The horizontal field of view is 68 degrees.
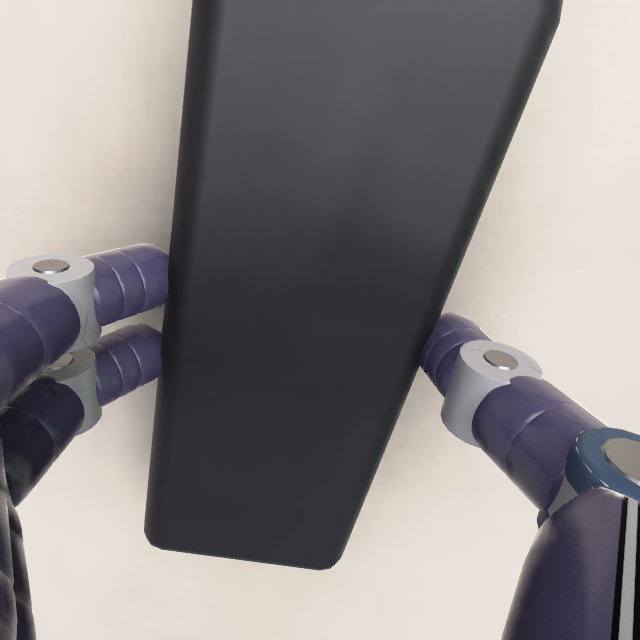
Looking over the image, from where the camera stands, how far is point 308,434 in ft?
0.436

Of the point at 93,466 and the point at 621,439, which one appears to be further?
the point at 93,466

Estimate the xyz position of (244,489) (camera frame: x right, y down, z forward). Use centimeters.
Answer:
(-2.3, 5.1, 14.3)

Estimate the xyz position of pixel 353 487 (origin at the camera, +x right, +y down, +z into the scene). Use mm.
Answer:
(10, 51, 143)

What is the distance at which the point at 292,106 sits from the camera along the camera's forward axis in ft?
0.303

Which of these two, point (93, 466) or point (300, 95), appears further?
point (93, 466)

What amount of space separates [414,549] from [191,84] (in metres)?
0.205

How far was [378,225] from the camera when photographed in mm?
104

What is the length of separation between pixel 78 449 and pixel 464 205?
0.536ft

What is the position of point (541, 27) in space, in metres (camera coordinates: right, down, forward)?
(0.041, -0.054, 0.087)

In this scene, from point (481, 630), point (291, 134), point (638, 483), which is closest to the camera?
point (638, 483)

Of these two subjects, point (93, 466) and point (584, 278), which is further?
point (93, 466)

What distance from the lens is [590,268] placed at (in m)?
0.151

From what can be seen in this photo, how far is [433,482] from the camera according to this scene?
0.637 ft

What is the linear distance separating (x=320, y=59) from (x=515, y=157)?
0.237 ft

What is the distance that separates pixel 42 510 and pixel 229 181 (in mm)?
173

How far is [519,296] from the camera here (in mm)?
155

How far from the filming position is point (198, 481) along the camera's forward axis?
14.1cm

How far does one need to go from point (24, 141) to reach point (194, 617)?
222mm

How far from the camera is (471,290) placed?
15.4cm

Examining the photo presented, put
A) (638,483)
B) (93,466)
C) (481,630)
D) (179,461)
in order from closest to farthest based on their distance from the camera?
(638,483)
(179,461)
(93,466)
(481,630)

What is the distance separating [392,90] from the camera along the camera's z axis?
0.091 metres

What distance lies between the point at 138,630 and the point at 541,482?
0.236 m
